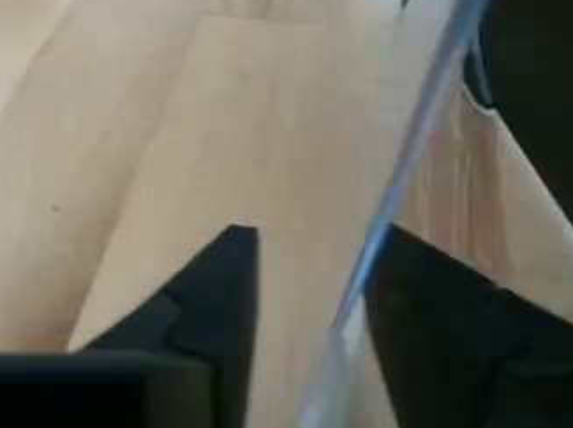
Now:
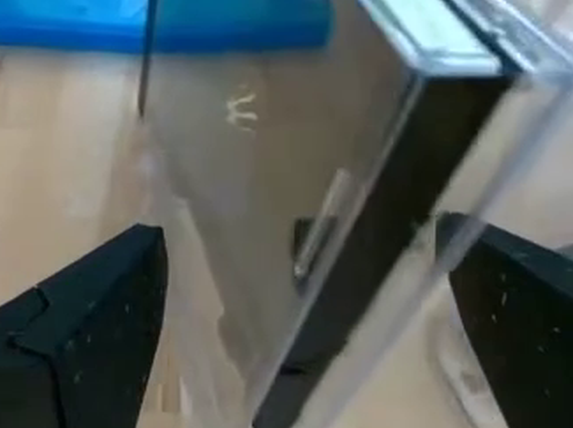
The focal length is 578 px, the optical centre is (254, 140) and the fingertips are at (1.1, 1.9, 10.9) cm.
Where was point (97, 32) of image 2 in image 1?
out of view
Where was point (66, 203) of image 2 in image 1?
[358, 102]
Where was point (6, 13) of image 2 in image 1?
out of view
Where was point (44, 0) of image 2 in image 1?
out of view
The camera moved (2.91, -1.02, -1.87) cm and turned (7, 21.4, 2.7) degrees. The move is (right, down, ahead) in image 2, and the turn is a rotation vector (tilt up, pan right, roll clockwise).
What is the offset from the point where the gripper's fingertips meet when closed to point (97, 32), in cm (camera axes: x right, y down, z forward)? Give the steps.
In image 1: out of view, so can't triangulate
Depth by eye ≈ 24.6 cm
Right of the camera = (x − centre x) × depth / focal length = (97 − 254) × 24.6 / 578 = -6.7 cm
Down from the camera = (y − centre y) × depth / focal length = (32 − 140) × 24.6 / 578 = -4.6 cm
From the fingertips = (right, down, depth) − fingertips = (-6.7, -4.6, 24.6) − (1.1, 1.9, 10.9) = (-7.8, -6.5, 13.7) cm
Would the fingertips close on that exact spot? no
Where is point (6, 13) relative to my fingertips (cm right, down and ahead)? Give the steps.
In image 1: out of view, so can't triangulate
Depth by eye ≈ 23.6 cm
Right of the camera = (x − centre x) × depth / focal length = (6 − 254) × 23.6 / 578 = -10.1 cm
Down from the camera = (y − centre y) × depth / focal length = (13 − 140) × 23.6 / 578 = -5.2 cm
From the fingertips = (right, down, depth) − fingertips = (-10.1, -5.2, 23.6) − (1.1, 1.9, 10.9) = (-11.2, -7.1, 12.7) cm
Would the fingertips close on that exact spot? no
